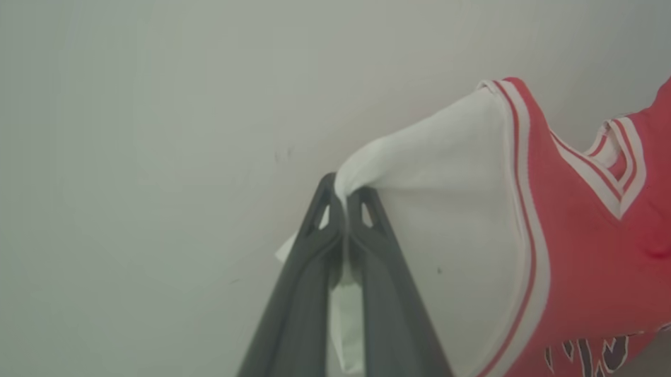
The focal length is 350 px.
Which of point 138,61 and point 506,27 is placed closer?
point 138,61

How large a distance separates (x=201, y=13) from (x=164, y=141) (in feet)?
0.360

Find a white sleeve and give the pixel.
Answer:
(448, 195)

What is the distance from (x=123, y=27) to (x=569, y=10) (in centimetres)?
40.3

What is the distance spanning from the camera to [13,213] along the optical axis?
291mm

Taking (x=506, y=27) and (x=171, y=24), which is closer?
(x=171, y=24)

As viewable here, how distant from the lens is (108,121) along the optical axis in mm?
291

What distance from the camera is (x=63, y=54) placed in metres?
0.265

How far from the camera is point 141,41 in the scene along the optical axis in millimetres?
268

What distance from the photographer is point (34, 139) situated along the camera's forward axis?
289mm

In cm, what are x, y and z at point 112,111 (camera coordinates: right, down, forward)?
(-18.2, -6.3, 28.8)

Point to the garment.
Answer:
[661, 224]

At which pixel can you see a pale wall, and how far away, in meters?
[123,91], 0.283 meters

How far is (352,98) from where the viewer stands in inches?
12.03

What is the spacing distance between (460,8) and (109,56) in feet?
0.967

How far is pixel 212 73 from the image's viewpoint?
0.286 metres

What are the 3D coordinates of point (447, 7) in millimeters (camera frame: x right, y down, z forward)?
(100, -162, 288)

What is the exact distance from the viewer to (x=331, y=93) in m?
0.301

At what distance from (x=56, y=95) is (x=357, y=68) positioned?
9.52 inches
